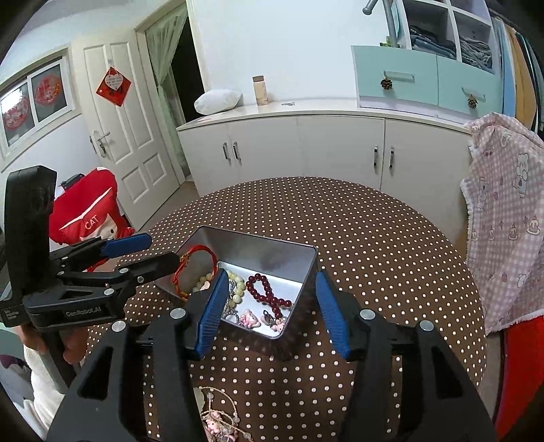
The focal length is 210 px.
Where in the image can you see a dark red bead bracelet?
(269, 292)

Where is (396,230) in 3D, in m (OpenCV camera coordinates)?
(0.182, 0.012, 0.267)

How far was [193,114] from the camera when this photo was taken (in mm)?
2079

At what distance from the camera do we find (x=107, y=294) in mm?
84

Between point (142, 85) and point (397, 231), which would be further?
point (142, 85)

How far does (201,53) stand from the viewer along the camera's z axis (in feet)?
3.797

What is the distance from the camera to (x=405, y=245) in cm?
24.1

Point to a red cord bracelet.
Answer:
[197,262]

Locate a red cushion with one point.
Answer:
(88, 211)

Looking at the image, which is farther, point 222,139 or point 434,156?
point 222,139

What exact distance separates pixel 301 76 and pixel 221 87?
61.9 cm

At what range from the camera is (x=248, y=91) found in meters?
1.266

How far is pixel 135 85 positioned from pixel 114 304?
2.204 metres

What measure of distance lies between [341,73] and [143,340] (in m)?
1.360

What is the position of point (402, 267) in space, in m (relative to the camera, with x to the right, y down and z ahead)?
(0.161, 0.055, 0.217)

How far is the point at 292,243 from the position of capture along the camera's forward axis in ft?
0.634

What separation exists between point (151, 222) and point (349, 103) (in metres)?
1.856

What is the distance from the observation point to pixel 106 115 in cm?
115.4

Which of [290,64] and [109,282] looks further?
[290,64]

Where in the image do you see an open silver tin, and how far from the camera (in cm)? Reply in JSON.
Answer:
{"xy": [258, 238], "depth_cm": 20.9}

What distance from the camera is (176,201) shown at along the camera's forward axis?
1969 millimetres
